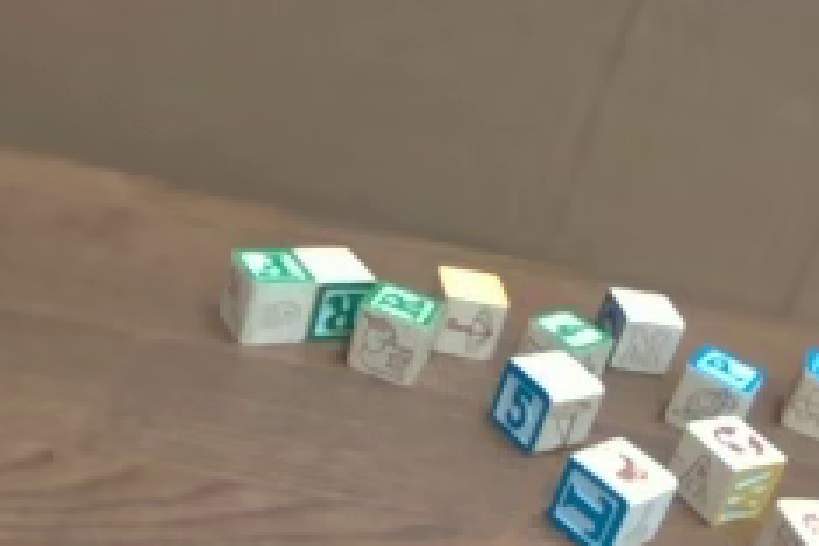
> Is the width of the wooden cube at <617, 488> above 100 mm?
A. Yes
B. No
B
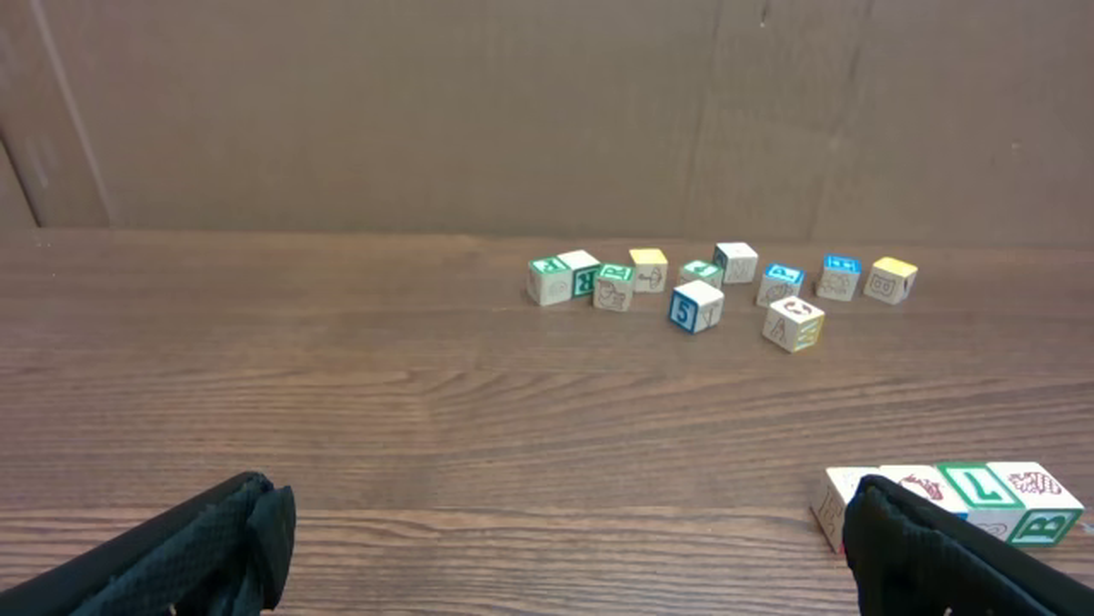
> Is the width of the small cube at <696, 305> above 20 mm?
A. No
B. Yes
B
